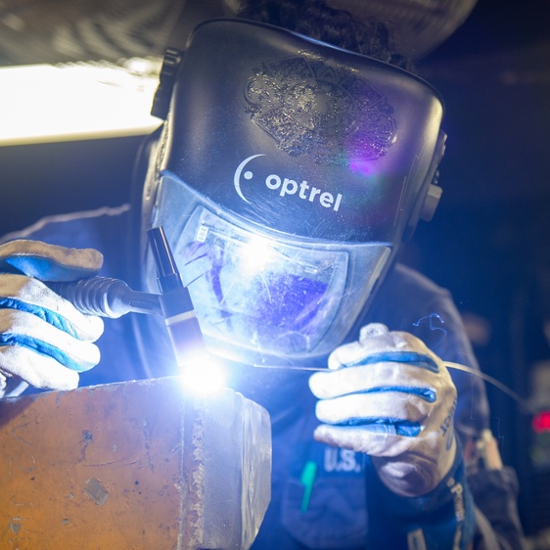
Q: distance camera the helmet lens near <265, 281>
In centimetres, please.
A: 79.5 cm
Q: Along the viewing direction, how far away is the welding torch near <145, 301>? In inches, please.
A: 27.1 in
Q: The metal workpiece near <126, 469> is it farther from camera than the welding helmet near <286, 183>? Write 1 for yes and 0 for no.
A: 0
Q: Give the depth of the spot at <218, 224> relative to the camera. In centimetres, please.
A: 77.9 cm
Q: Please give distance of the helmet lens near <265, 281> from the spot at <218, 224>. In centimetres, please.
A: 6.5 cm
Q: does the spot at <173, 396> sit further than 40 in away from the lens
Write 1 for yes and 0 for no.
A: 0
